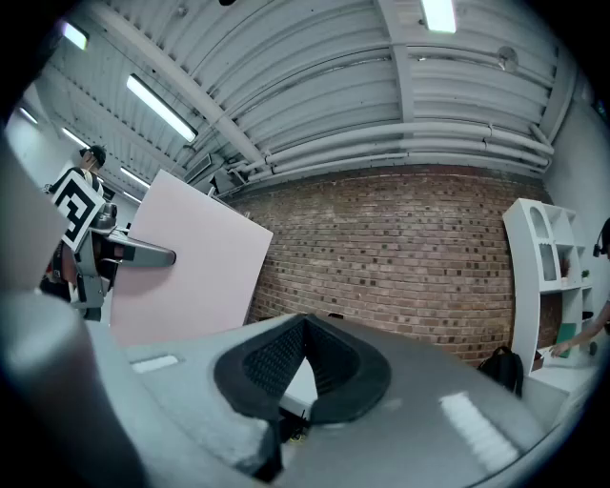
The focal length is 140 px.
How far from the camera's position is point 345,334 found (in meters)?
0.08

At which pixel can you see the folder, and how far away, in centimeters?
(191, 263), 19.9 centimeters

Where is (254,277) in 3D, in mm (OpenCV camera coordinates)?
(-109, 75, 293)

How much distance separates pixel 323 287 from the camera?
3.844ft

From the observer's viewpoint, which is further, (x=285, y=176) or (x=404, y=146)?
(x=285, y=176)

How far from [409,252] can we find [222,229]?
3.979 feet

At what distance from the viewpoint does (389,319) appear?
0.87 meters

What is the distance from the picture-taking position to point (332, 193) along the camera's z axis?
1535mm

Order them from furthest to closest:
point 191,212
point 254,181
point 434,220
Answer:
1. point 254,181
2. point 434,220
3. point 191,212

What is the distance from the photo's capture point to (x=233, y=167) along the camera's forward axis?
2002mm

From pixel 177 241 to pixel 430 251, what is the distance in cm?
136.9

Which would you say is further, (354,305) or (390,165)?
(390,165)

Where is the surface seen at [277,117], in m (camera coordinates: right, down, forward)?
(-0.348, -1.550, 1.438)

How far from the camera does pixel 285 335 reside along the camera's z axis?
0.257 feet

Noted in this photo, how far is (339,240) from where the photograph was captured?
1274 mm

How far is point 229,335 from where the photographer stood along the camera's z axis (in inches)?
2.67

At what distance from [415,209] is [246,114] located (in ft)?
7.39

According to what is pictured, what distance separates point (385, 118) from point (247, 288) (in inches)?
77.43
